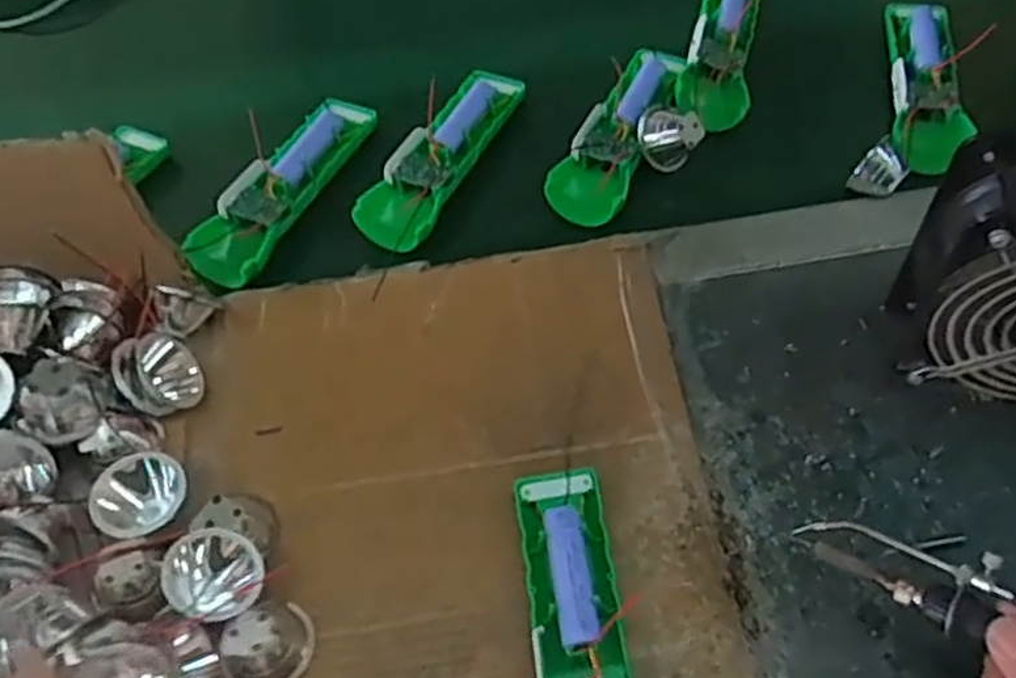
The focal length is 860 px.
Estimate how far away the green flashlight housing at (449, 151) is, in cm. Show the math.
Edges: (501, 75), (373, 244)
Real span ≈ 14.4 cm
Span in the image = √((501 − 373)² + (244 − 75)²) = 212 px
Depth = focal length × real span ÷ span in the image = 860 × 14.4 ÷ 212 = 58.4 cm
